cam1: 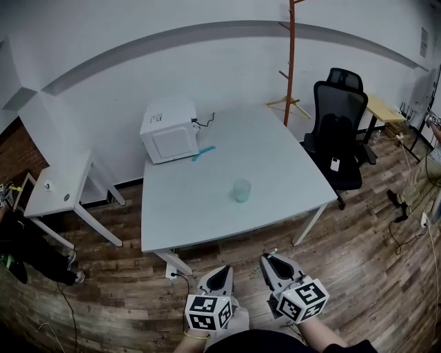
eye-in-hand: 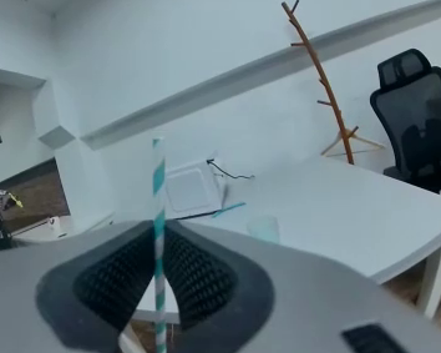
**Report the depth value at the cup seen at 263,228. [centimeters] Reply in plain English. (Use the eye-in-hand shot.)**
Close to 49.4 cm.

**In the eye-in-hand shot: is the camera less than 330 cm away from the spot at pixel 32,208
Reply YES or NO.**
YES

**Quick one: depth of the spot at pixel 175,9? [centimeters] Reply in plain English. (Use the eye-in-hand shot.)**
Roughly 108.0 cm.

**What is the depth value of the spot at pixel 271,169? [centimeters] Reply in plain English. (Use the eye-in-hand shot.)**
It's about 143.9 cm away.

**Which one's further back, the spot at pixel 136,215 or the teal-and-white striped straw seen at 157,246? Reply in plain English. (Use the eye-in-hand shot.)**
The farther one is the spot at pixel 136,215.

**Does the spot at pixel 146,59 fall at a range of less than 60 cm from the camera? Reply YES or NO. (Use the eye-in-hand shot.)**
NO

